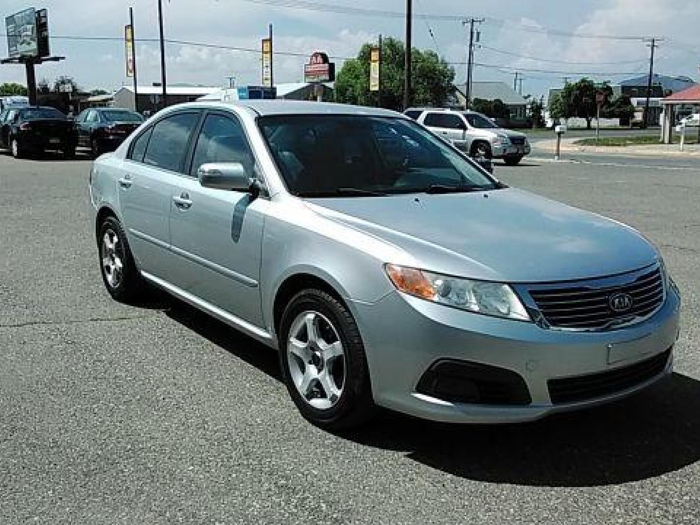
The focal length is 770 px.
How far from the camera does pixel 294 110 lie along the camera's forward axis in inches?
195

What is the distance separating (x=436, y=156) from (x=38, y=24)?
4654 centimetres

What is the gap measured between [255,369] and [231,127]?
4.97 feet

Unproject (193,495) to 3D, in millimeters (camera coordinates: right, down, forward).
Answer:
(-651, 968, 3196)

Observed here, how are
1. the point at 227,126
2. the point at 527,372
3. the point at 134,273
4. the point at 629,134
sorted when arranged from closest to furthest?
the point at 527,372 < the point at 227,126 < the point at 134,273 < the point at 629,134

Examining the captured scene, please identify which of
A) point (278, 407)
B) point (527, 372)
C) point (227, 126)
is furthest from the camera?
point (227, 126)

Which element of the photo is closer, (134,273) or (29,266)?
(134,273)

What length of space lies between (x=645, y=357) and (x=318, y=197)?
181 centimetres

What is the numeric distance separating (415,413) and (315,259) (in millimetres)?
877

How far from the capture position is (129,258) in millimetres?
5913

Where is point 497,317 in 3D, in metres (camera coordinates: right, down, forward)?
(0.61, 0.23, 3.26)

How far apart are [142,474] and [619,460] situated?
215cm

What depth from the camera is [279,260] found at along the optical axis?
3982 mm

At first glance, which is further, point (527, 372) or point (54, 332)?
point (54, 332)

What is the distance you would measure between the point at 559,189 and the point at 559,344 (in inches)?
539

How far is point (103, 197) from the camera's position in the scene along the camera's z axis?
6.24 meters

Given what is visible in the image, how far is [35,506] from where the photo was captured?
10.1 feet

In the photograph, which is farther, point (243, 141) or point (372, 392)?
point (243, 141)

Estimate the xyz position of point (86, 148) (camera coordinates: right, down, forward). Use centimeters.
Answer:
(-954, -411, 2772)

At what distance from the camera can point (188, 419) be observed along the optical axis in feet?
13.0

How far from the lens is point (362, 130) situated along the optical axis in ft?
16.2

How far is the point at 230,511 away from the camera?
308 cm

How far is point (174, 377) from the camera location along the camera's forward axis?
458 centimetres
